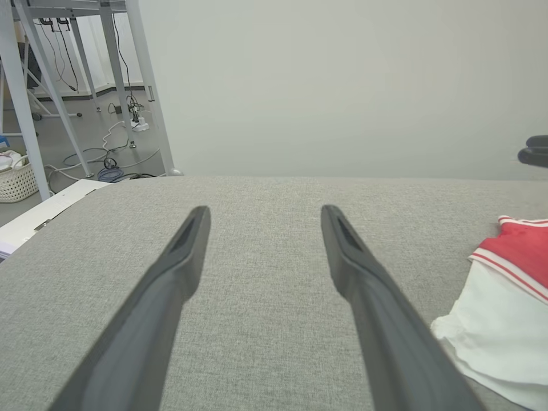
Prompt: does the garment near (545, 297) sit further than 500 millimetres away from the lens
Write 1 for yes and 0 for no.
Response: 0

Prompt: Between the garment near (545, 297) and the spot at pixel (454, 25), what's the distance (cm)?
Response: roughly 48.3 centimetres

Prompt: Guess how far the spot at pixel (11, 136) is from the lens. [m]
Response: Roughly 1.694 metres.

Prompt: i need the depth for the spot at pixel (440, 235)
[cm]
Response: I'd estimate 29.9 centimetres.

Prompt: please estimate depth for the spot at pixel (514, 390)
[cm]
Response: 18.0 centimetres, roughly.

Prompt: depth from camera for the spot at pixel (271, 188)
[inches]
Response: About 15.6 inches.

